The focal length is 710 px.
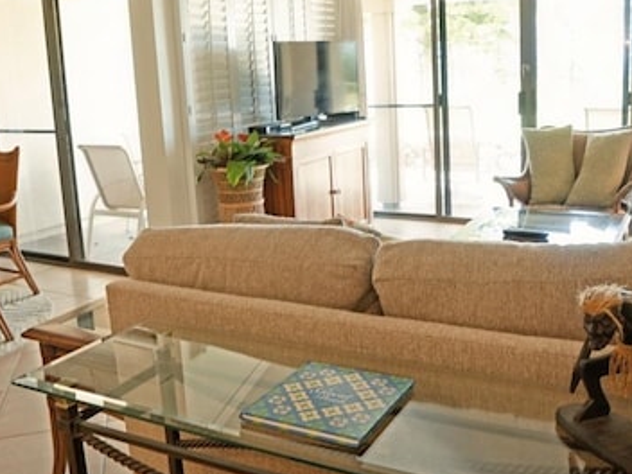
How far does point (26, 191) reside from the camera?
535 cm

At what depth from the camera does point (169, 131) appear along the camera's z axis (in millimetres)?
4309

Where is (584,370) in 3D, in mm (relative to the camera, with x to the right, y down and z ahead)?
(443, 219, 1173)

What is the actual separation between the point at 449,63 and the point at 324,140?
1490 millimetres

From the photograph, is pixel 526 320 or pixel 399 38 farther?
pixel 399 38

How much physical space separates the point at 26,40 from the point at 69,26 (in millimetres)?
495

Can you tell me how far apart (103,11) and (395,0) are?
8.18ft

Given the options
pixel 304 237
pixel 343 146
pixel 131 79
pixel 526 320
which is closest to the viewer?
pixel 526 320

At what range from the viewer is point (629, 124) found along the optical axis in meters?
5.14

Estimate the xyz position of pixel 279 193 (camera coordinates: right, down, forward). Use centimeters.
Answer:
(-24, -30, 475)

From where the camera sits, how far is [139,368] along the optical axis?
5.38 feet

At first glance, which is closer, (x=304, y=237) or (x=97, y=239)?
(x=304, y=237)

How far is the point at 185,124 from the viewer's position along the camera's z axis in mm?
4365

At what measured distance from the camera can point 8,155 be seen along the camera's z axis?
14.6 ft

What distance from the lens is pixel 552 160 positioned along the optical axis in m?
4.57

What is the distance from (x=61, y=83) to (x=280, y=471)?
4.00 metres

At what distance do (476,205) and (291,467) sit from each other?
4668mm

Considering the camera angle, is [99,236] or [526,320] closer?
[526,320]

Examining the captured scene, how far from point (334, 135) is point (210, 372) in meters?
3.76

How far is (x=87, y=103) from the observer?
4.95 meters

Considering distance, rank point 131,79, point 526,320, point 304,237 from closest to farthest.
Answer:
1. point 526,320
2. point 304,237
3. point 131,79

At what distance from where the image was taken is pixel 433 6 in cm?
573

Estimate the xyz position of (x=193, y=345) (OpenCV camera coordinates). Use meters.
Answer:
(-0.29, 0.26, 1.72)
